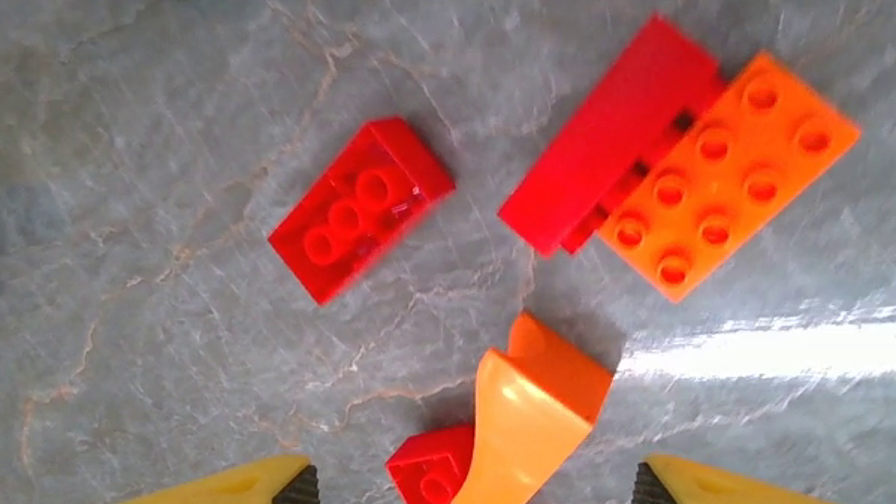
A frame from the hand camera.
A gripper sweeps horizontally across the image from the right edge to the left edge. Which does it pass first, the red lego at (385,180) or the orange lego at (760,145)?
The orange lego.

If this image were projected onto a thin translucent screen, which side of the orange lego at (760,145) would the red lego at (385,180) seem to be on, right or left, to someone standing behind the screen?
Right.

